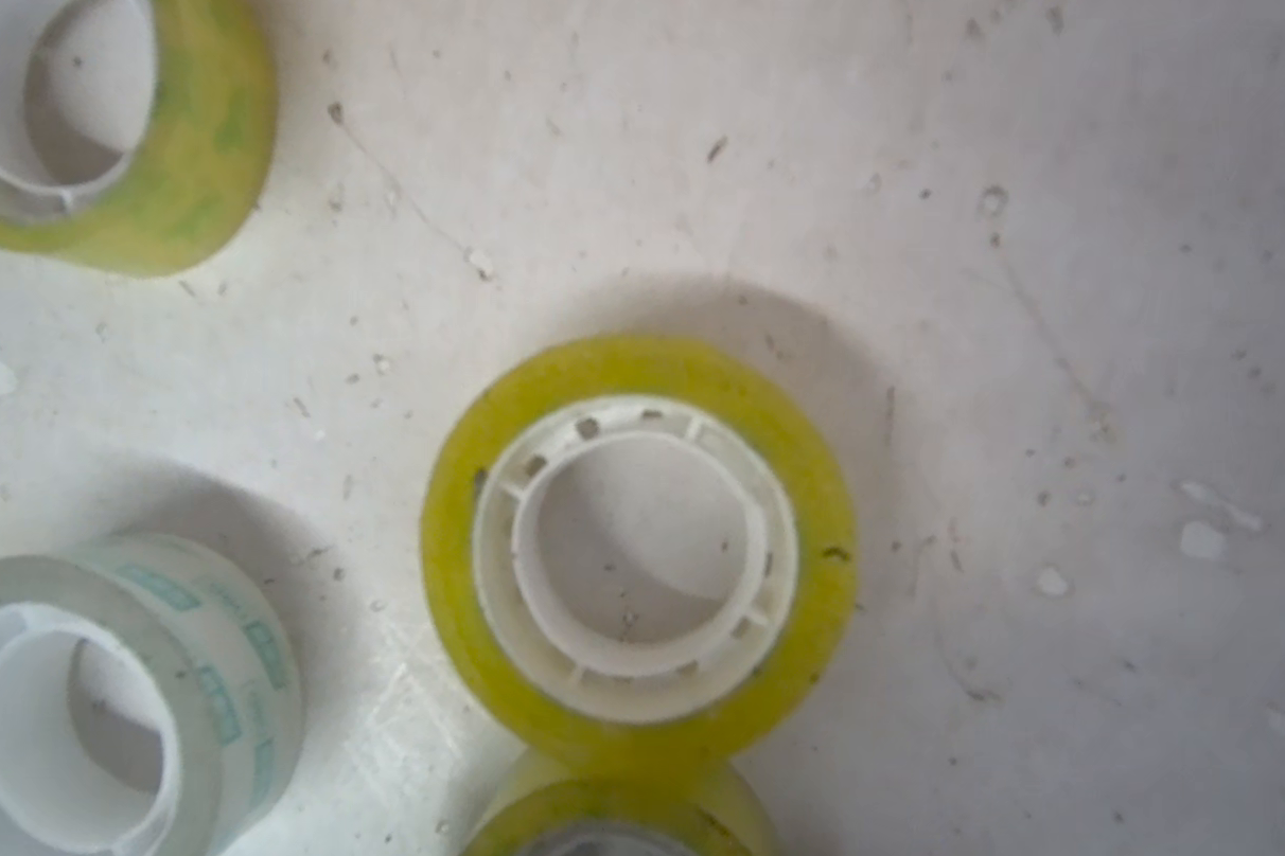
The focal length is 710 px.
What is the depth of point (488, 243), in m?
0.096
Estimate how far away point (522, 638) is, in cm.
8.5
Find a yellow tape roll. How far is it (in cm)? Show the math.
Pixel: (652, 707)
Edges: (498, 379), (775, 724)
Size in pixels = √((775 - 498)² + (724 - 379)²) = 442 px
Actual size ≈ 4.9 cm
Distance = focal length · actual size / size in pixels = 710 · 4.9 / 442 = 7.9 cm
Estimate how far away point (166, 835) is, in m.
0.089
